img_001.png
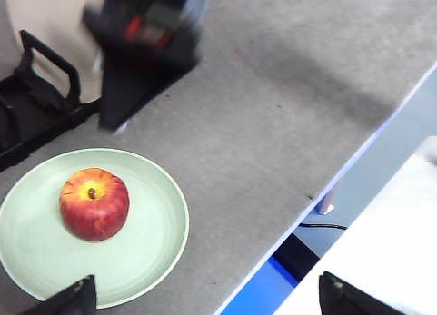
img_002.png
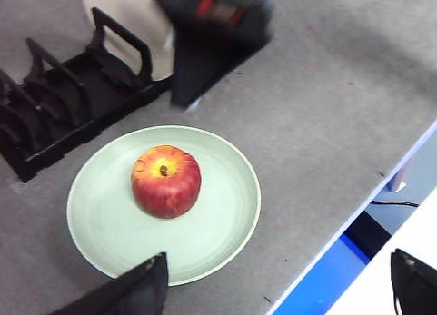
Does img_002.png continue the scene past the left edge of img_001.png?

Yes.

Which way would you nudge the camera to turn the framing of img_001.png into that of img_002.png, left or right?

Left.

